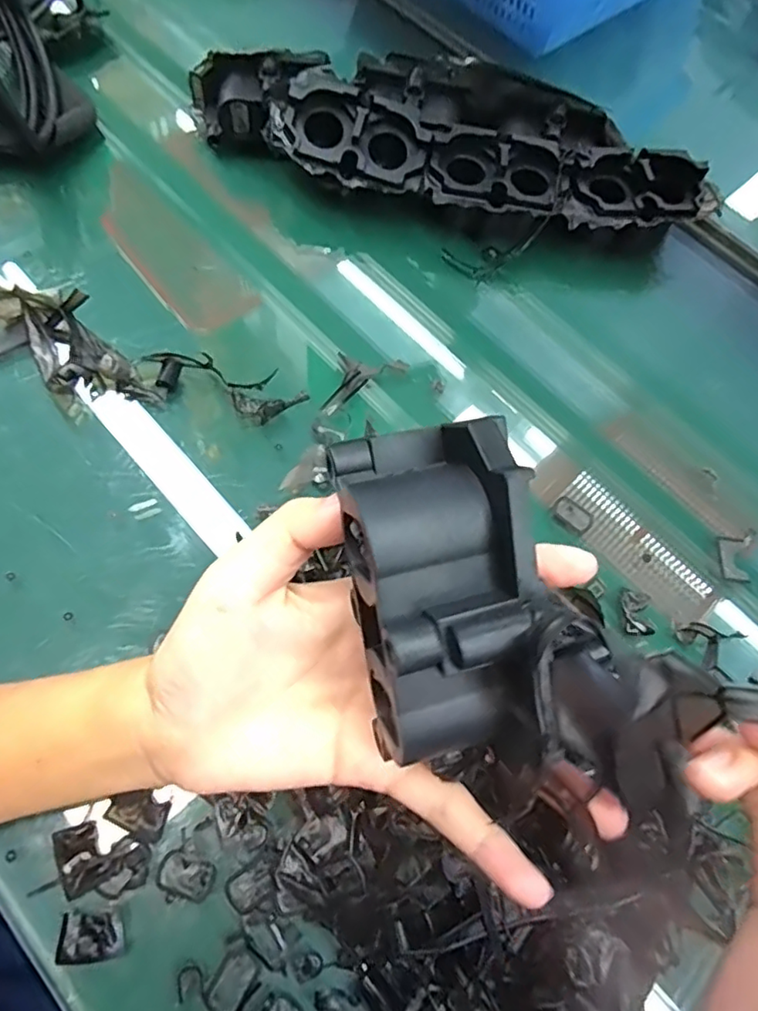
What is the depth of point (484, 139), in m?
0.397
